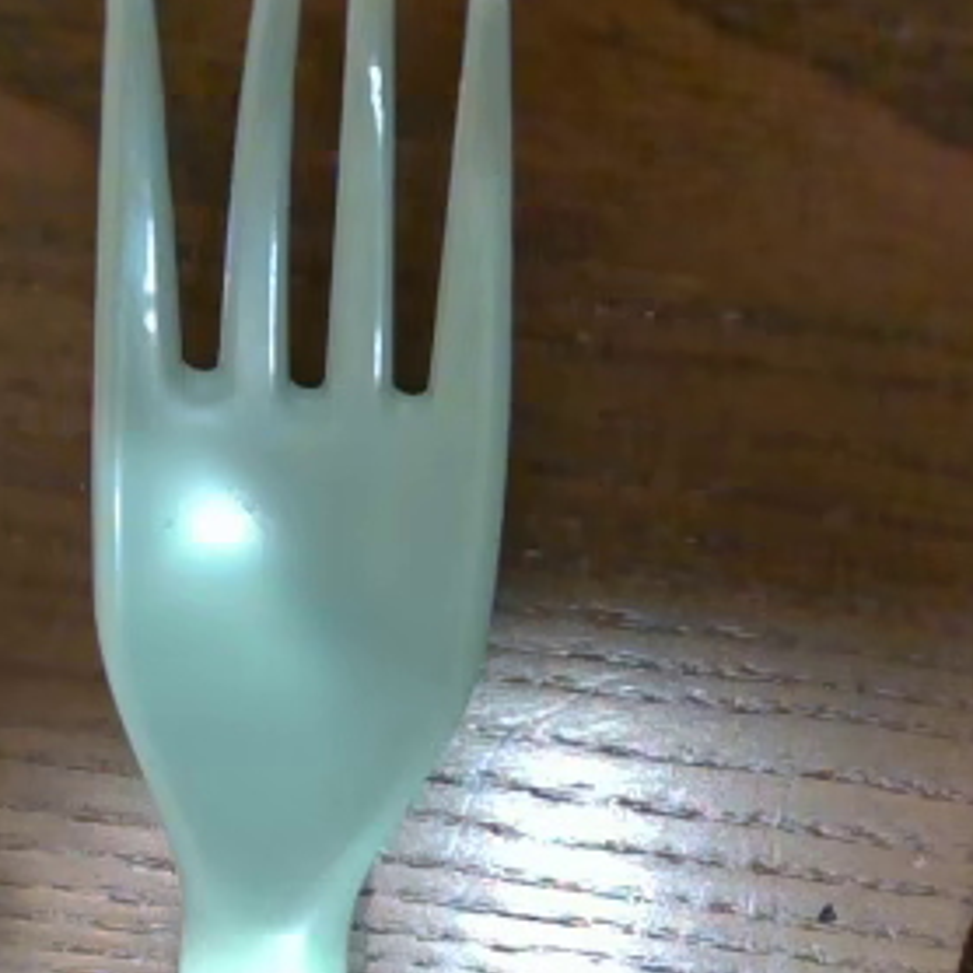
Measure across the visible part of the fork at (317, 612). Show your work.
Actual size ≈ 2.6 cm
Endpoints: (96, 612), (488, 612)
Size in pixels = 488 − 96 = 392 px
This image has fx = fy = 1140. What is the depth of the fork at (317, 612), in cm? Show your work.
Distance = focal length × actual size / size in pixels = 1140 × 2.6 / 392 = 7.6 cm
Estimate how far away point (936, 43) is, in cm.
6.2
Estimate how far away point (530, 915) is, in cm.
9.2
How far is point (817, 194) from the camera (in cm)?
6.6
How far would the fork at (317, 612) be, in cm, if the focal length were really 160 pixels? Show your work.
Distance = focal length × actual size / size in pixels = 160 × 2.6 / 392 = 1.1 cm
